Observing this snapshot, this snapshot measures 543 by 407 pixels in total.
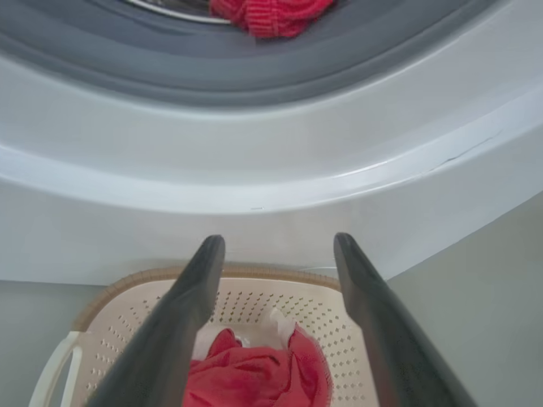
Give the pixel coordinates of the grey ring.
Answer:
[248, 72]

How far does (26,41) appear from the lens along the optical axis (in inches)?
5.00

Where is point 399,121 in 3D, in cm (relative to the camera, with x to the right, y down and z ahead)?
(8.1, -5.2, 17.2)

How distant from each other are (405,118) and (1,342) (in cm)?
46.7

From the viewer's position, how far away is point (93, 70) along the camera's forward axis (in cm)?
14.1

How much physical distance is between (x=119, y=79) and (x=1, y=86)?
0.060 meters

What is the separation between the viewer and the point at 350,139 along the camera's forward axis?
0.607ft

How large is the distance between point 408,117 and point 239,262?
21.4 centimetres

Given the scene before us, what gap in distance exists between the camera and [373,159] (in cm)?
19.6

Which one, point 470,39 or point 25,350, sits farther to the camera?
point 25,350

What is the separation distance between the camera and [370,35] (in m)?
0.126

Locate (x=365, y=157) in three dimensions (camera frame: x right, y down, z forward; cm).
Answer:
(6.7, -3.3, 19.6)

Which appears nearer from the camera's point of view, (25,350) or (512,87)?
(512,87)

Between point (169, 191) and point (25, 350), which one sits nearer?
point (169, 191)

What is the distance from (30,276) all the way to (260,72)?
371 mm

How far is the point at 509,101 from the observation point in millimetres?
152

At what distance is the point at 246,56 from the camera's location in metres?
0.156

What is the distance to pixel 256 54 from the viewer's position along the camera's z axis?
0.155m
